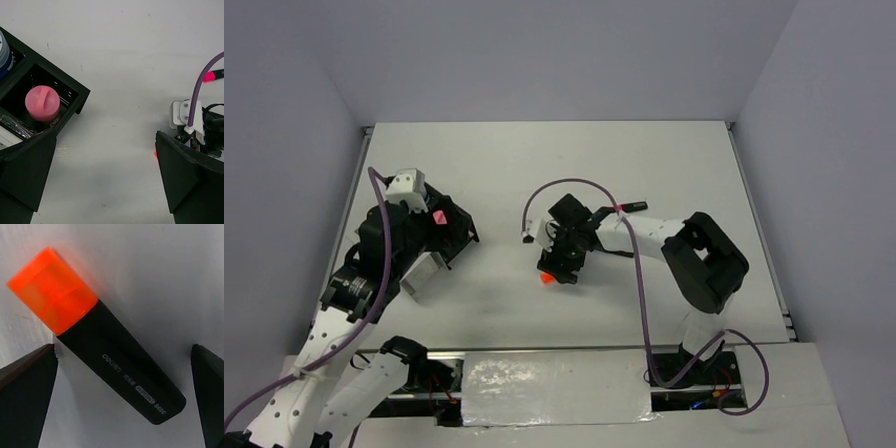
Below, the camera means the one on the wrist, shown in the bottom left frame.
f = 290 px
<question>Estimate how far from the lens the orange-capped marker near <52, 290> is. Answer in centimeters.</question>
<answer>I'd say 12.4 centimeters.</answer>
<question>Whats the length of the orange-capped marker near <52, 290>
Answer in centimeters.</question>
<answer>10.3 centimeters, roughly.</answer>
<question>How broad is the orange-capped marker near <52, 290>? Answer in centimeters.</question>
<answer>It measures about 2.4 centimeters.</answer>
